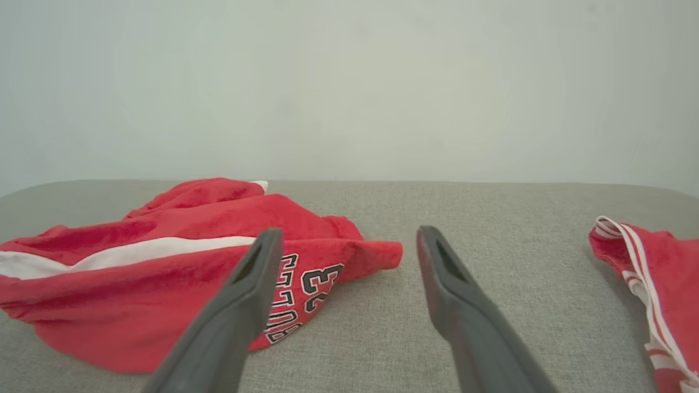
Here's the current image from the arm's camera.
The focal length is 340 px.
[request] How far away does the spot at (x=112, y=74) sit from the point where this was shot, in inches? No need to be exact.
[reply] 25 in
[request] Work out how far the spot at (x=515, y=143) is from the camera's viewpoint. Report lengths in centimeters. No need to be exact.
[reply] 58 cm
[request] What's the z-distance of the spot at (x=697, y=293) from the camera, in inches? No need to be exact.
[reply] 8 in
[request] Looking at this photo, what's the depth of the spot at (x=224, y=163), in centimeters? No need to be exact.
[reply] 70 cm
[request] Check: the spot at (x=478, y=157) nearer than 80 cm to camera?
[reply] Yes
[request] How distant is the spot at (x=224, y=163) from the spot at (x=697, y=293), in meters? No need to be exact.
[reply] 0.70 m
